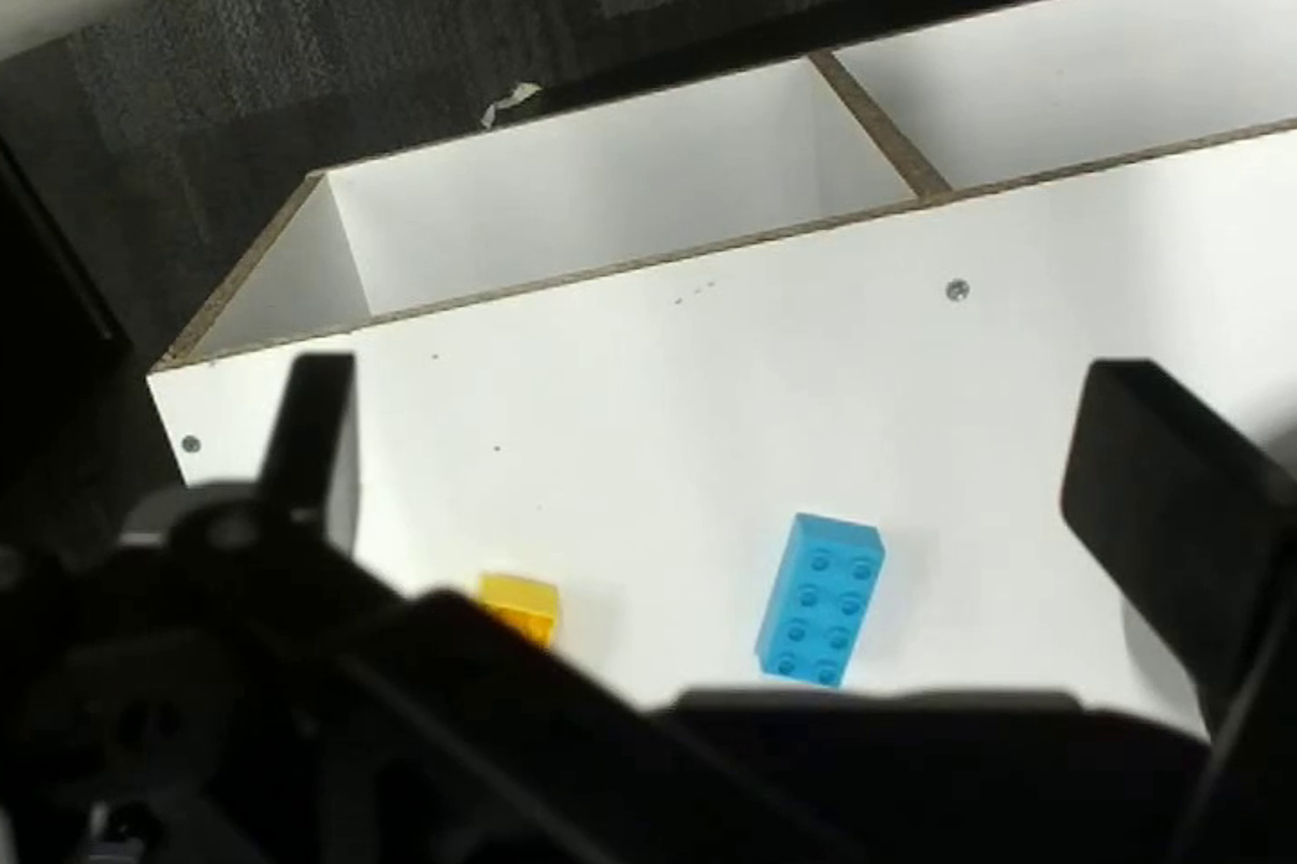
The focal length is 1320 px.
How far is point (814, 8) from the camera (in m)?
1.214
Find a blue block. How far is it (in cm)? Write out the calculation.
Pixel: (821, 599)
Endpoints: (771, 587), (867, 616)
Span in pixels = √((867 - 771)² + (616 - 587)²) = 100 px
Actual span ≈ 3.7 cm
Distance = focal length × actual span / span in pixels = 1320 × 3.7 / 100 = 48.8 cm
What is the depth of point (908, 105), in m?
0.642
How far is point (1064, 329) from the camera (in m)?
0.474
